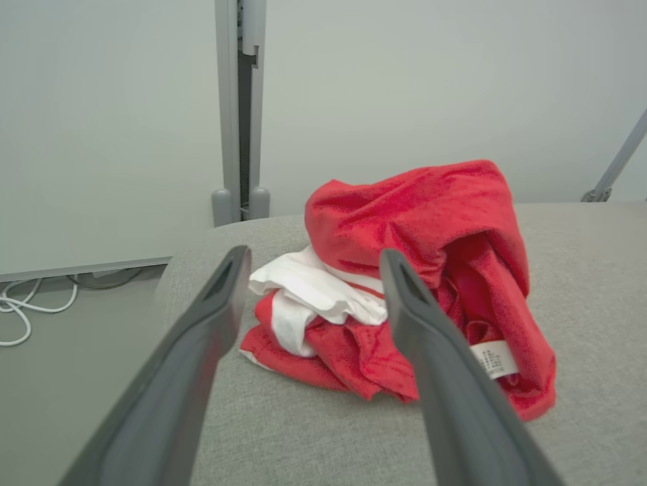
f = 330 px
In the real scene, pixel (492, 236) and pixel (569, 151) are separated by 36 in, point to point.
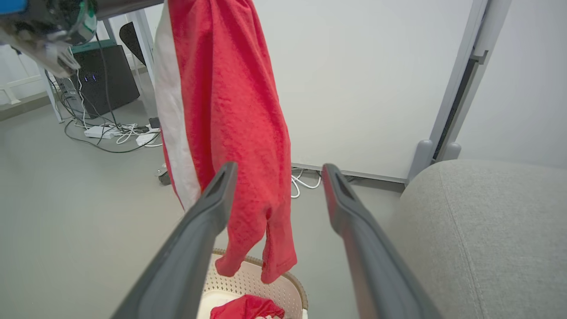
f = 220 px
In the real scene, pixel (233, 145) and pixel (105, 141) are separated by 59 in, point to point.
